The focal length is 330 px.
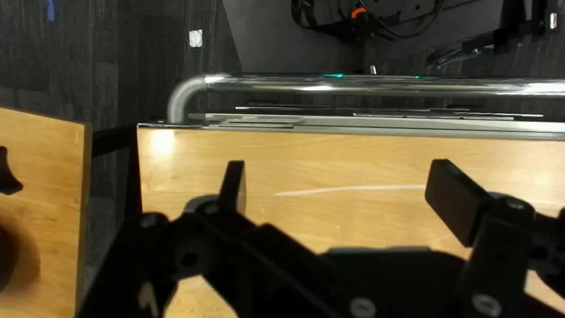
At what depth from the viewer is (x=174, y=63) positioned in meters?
1.230

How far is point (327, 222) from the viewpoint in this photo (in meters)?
0.382

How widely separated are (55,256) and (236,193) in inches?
25.34

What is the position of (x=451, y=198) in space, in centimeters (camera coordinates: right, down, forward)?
(7.1, 1.7, 13.9)

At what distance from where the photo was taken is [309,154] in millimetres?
368

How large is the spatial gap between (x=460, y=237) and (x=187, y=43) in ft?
4.069

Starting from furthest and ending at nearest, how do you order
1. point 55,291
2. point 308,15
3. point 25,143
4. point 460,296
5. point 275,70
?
point 55,291
point 25,143
point 275,70
point 308,15
point 460,296

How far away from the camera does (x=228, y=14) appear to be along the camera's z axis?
1.595ft

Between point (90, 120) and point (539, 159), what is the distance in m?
1.426

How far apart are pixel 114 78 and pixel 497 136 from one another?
1297 millimetres

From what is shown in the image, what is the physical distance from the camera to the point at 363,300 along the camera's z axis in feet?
0.220

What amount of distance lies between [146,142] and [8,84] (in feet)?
4.469

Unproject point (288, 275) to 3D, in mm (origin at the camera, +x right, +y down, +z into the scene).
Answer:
(1, 27, 77)

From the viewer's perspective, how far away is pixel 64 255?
0.602m

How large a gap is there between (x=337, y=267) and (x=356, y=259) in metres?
0.013

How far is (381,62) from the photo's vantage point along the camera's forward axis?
0.462 meters

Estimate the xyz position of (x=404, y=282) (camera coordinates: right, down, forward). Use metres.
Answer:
(0.031, 0.031, 0.083)

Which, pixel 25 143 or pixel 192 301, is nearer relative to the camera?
pixel 192 301

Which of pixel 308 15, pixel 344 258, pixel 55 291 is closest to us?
pixel 344 258

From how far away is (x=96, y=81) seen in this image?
127.8 centimetres

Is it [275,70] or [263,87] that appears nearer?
[263,87]

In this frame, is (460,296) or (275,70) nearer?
(460,296)

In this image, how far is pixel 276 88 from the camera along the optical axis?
0.385 m
